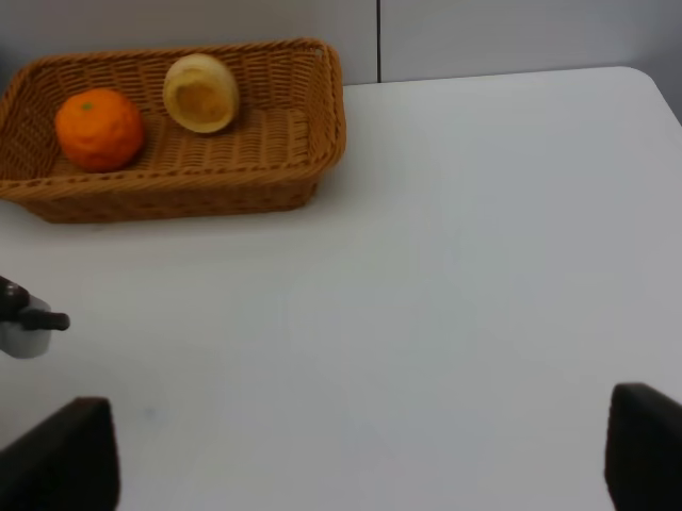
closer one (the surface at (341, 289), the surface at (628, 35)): the surface at (341, 289)
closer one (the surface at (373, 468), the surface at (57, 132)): the surface at (373, 468)
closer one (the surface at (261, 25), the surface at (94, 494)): the surface at (94, 494)
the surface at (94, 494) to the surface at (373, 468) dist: 29.3 centimeters
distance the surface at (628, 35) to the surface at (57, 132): 54.4 centimeters
